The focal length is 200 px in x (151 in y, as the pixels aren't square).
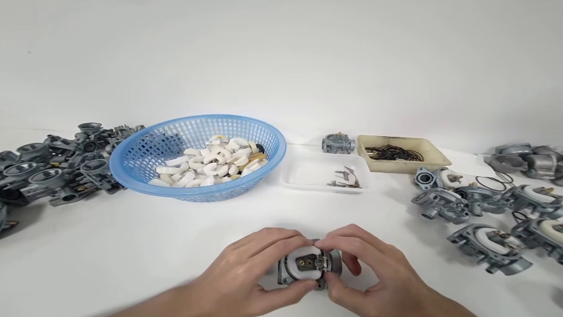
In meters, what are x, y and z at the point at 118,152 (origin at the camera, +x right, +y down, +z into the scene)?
(-0.256, -0.012, 0.331)

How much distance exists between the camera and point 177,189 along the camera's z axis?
0.925 ft

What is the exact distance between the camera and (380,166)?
41.7cm

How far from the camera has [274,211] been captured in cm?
35.3

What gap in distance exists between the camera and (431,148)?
472 millimetres

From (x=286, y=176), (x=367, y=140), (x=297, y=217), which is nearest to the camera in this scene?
(x=297, y=217)

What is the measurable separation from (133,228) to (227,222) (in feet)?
0.459

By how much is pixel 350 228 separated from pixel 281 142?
222mm

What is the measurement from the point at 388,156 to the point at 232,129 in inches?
15.15

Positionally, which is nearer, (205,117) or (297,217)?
(297,217)

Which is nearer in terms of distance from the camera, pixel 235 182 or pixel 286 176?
pixel 235 182

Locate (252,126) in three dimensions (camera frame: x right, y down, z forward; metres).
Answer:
(-0.064, -0.096, 0.456)

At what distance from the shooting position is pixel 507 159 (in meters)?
0.474

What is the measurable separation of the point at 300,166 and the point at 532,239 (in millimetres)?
398

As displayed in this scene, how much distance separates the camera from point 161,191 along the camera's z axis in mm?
282

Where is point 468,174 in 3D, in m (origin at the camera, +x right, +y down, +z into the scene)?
(0.441, 0.051, 0.467)

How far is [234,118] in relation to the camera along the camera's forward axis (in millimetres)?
470

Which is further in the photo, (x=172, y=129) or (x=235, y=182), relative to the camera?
(x=172, y=129)

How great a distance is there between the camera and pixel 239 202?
36.7cm

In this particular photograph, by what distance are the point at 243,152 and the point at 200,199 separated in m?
0.154

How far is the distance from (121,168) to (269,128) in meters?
0.258

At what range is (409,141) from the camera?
1.625ft

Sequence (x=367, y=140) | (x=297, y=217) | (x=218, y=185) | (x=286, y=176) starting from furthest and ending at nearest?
(x=367, y=140) → (x=286, y=176) → (x=297, y=217) → (x=218, y=185)
